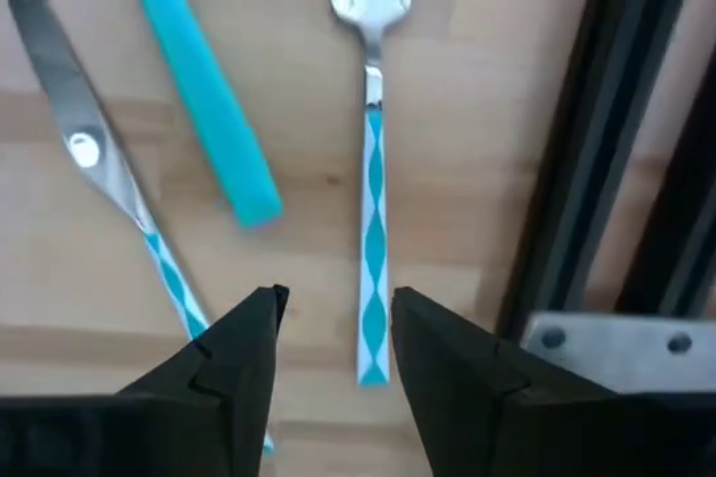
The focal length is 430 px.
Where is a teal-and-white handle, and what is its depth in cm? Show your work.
Position in the image: (374, 369)
Edge pixels: (373, 64), (373, 386)
Apparent size = 386 - 64 = 322 px
True size ≈ 14.7 cm
Distance from the camera = focal length × true size / apparent size = 430 × 14.7 / 322 = 19.6 cm
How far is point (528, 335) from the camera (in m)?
0.188
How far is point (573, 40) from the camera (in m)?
0.168
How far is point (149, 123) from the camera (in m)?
0.168
